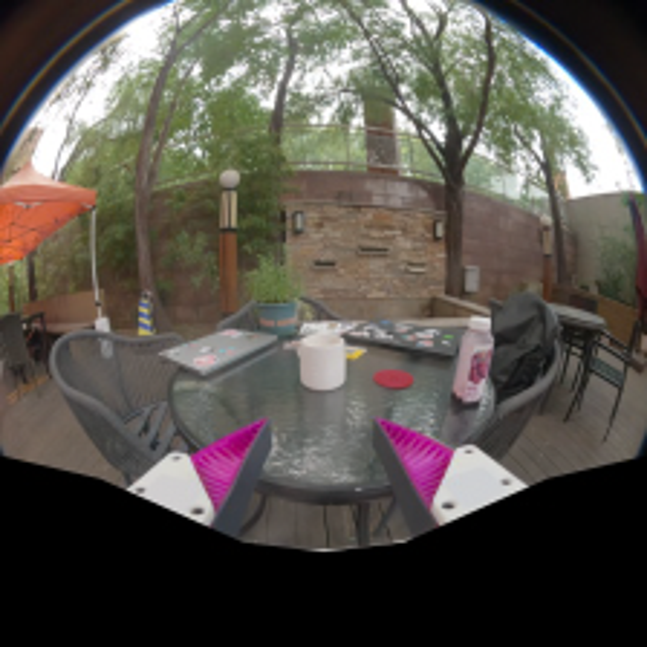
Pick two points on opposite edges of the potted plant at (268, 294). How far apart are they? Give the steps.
Real span: about 16.8 cm
Edges: (249, 294), (298, 294)
Span in pixels = 298 - 249 = 49 px
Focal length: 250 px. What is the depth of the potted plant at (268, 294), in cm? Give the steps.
Depth = focal length * real span / span in pixels = 250 * 16.8 / 49 = 85.7 cm
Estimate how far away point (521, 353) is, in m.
0.558
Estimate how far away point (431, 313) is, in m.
3.728
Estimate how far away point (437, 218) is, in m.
3.366
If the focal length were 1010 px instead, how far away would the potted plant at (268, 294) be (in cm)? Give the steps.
Depth = focal length * real span / span in pixels = 1010 * 16.8 / 49 = 346.3 cm
